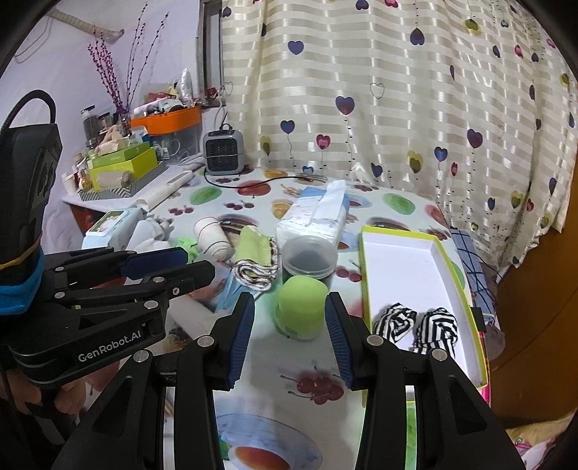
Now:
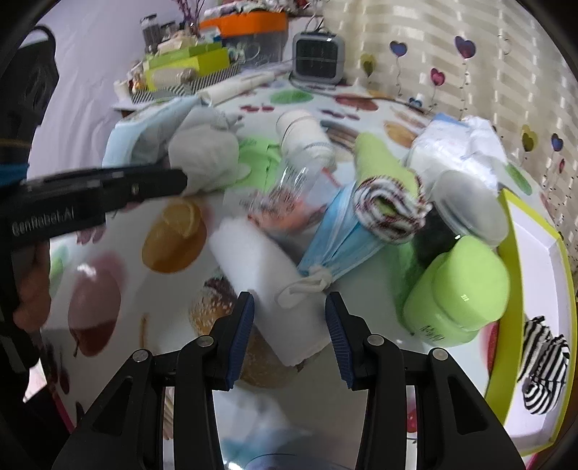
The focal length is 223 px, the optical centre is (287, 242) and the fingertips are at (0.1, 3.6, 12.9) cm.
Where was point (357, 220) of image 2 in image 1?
[239, 283]
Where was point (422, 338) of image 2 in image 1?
[293, 337]
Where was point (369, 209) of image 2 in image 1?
[242, 276]
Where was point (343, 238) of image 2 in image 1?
[232, 294]
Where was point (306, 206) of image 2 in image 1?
[214, 282]
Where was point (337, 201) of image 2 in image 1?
[230, 275]
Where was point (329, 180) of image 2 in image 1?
[222, 265]
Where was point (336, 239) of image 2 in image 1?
[228, 295]
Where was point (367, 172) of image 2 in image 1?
[237, 257]
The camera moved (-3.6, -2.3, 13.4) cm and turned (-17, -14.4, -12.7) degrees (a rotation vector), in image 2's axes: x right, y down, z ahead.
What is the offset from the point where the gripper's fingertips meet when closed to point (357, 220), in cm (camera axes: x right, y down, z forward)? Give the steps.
Match in image 1: (239, 283)
Lens distortion: too large to triangulate
Estimated depth: about 13.5 cm
Right of the camera: about 4.4 cm
Down from the camera: about -1.4 cm
From the fingertips = (right, down, depth) - fingertips = (4.4, -1.4, 13.5) - (0.1, 3.6, 12.9) = (4.3, -5.0, 0.6) cm
Would closing now pinch that exact spot? no
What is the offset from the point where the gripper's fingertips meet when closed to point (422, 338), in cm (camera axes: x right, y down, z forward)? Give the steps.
Match in image 1: (293, 337)
Lens distortion: too large to triangulate
Estimated depth: about 11.7 cm
Right of the camera: about 8.9 cm
Down from the camera: about 6.3 cm
From the fingertips = (right, down, depth) - fingertips = (8.9, 6.3, 11.7) - (0.1, 3.6, 12.9) = (8.8, 2.7, -1.2) cm
Would closing now pinch that exact spot? no
